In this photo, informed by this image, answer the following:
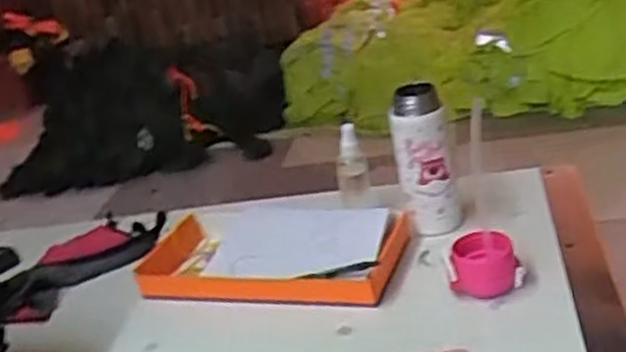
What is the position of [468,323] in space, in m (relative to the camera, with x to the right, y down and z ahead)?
(0.154, 0.147, 0.753)

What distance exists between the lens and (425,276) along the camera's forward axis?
84.6 centimetres

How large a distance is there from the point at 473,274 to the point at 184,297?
0.34 m

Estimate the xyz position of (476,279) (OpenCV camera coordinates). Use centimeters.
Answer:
(17.3, 11.0, 80.3)

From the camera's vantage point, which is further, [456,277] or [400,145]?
[400,145]

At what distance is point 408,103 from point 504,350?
30.2 centimetres

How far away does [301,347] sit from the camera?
795 mm

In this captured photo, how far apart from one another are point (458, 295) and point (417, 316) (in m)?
0.06

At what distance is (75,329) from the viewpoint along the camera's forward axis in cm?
88.2

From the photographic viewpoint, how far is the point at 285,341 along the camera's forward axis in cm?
80.7

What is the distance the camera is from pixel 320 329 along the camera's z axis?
822 mm

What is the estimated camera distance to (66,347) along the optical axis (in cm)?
86.4

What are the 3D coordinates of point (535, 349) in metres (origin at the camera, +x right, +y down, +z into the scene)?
(0.214, 0.167, 0.730)

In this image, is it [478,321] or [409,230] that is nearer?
[478,321]

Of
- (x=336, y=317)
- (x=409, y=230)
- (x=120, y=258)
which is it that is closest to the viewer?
(x=336, y=317)

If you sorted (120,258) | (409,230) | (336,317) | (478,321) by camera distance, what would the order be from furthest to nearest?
(120,258), (409,230), (336,317), (478,321)

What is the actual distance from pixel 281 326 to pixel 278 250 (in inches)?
6.53

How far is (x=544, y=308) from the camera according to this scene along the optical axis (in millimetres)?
770

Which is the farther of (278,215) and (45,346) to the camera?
(278,215)

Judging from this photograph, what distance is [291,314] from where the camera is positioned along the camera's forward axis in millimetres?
858

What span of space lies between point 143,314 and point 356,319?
0.26 meters

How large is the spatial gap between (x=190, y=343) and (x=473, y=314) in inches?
12.22

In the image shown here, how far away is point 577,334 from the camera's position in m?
0.74
